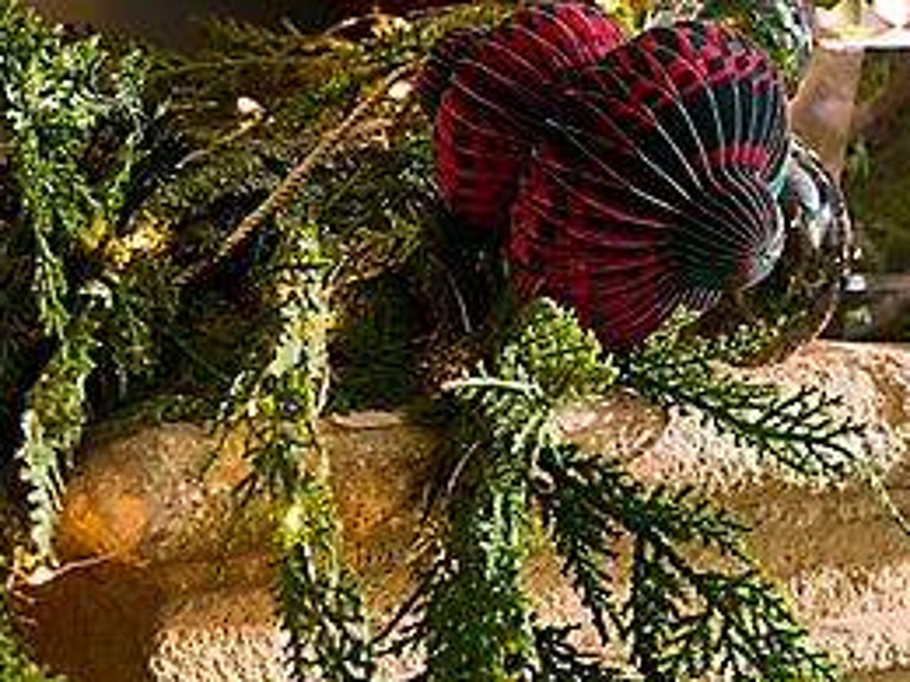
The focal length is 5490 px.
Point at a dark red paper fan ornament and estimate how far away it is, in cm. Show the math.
Pixel: (656, 183)
Edges: (568, 309), (750, 43)
Size in pixels = √((750 - 568)² + (309 - 43)²) = 322 px
Real size ≈ 7.4 cm
Depth = focal length × real size / size in pixels = 5490 × 7.4 / 322 = 126.2 cm
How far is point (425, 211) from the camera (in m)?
1.312
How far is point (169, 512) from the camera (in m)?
1.248
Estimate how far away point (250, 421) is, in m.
1.233
